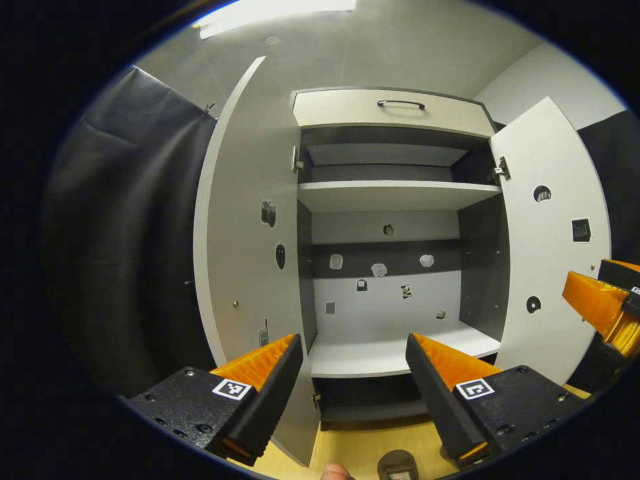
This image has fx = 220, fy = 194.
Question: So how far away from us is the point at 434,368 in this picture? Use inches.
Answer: Estimated at 3.2 inches.

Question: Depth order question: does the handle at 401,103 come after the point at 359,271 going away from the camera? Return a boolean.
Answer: false

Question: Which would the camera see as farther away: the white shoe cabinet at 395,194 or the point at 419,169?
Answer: Looks like the point at 419,169.

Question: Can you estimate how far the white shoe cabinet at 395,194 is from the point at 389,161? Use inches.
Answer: They're about 9.4 inches apart.

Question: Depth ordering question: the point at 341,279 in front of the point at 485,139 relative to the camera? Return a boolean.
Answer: false

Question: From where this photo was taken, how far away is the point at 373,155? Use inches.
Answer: The depth is 23.3 inches.

